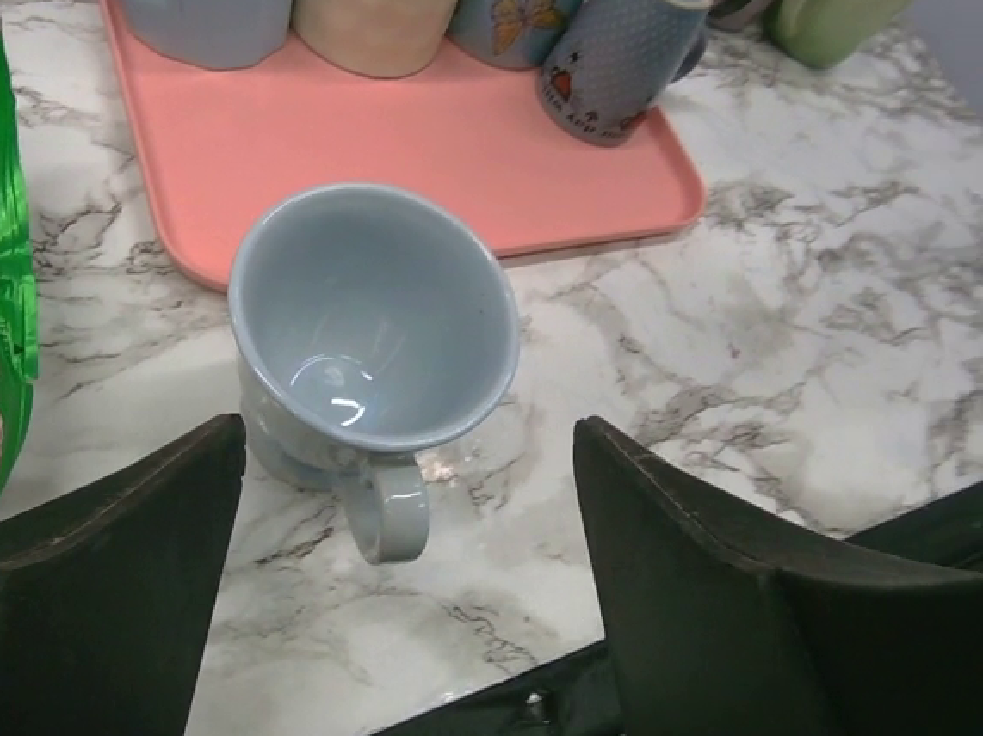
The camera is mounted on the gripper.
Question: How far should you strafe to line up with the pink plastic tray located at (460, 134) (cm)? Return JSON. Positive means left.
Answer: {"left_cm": -1.9}

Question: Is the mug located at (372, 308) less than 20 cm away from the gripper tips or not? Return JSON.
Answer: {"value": true}

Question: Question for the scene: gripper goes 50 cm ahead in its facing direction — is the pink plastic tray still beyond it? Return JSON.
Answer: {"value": false}

